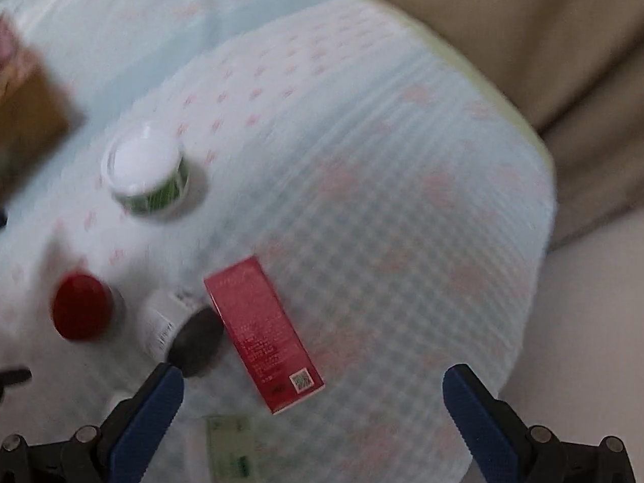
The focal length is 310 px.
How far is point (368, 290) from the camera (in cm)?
26.1
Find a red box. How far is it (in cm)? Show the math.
Pixel: (262, 333)
Edges: (227, 267), (298, 401)
Size in pixels = √((298 - 227)² + (401 - 267)²) = 152 px
True size ≈ 9.7 cm
Depth = focal length · true size / size in pixels = 310 · 9.7 / 152 = 19.8 cm
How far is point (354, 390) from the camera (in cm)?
23.8
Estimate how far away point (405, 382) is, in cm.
25.1
